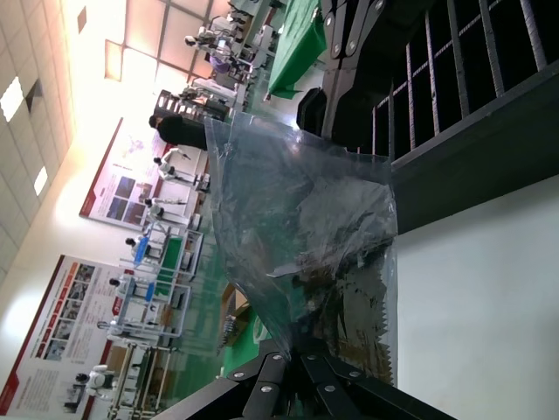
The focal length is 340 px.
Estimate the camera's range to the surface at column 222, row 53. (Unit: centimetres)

Approx. 620.7 cm.

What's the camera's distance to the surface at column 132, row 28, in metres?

Approx. 7.839 m.

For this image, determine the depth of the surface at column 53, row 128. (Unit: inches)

Approx. 266.5 in.

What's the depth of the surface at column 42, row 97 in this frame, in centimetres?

Approx. 606.2 cm.

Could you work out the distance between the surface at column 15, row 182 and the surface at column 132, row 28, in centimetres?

Approx. 435.6 cm.

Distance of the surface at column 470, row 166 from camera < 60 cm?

Yes.

